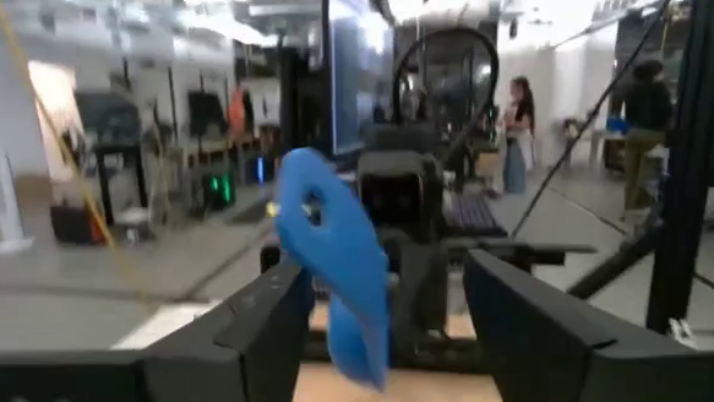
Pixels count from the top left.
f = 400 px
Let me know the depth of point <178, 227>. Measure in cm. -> Roughly 442.0 cm.
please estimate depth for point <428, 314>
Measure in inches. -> Roughly 9.7 in.
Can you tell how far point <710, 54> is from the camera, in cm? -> Roughly 46.1 cm.
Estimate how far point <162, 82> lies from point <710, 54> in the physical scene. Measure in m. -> Roughly 5.280 m.
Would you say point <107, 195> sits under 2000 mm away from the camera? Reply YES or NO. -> NO.
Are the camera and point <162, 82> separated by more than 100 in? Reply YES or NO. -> YES.
